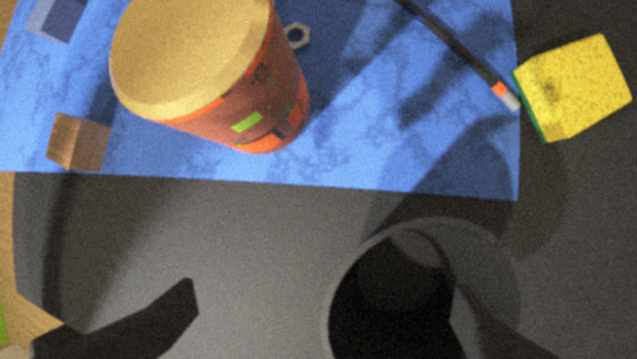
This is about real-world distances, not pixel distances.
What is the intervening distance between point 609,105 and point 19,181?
55.8 centimetres

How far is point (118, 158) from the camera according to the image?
225 mm

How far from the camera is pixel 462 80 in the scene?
0.656 feet

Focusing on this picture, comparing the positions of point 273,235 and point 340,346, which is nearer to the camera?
point 340,346

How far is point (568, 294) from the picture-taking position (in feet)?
0.613

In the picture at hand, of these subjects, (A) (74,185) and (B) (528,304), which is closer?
(B) (528,304)

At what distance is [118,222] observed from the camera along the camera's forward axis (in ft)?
0.741

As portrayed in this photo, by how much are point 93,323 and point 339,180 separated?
10.61 inches

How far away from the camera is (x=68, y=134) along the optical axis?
0.623ft

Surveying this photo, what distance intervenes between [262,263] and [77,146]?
6.71 inches

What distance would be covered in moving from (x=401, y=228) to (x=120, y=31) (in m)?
0.132

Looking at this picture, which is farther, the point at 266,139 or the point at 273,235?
the point at 273,235

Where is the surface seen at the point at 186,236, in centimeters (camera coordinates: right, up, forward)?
(-9.9, -4.1, 21.9)

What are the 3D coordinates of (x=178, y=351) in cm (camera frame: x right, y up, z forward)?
(-12.0, -14.0, 21.8)

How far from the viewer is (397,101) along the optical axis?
0.204m

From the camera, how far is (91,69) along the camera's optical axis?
0.233 meters

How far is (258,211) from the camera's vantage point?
0.701 feet
